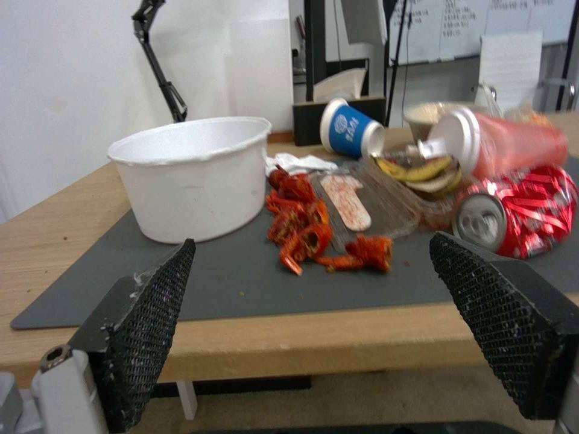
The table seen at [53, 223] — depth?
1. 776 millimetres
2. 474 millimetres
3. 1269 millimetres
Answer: 2
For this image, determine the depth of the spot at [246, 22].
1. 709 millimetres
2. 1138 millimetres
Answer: 1
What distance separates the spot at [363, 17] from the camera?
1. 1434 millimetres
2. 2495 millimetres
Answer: 1
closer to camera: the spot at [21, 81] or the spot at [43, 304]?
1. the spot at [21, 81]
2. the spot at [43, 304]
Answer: 2
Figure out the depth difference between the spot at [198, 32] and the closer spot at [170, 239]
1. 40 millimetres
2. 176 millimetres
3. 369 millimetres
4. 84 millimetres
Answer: 3
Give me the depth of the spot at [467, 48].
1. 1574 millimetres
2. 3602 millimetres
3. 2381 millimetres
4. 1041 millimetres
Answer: 3
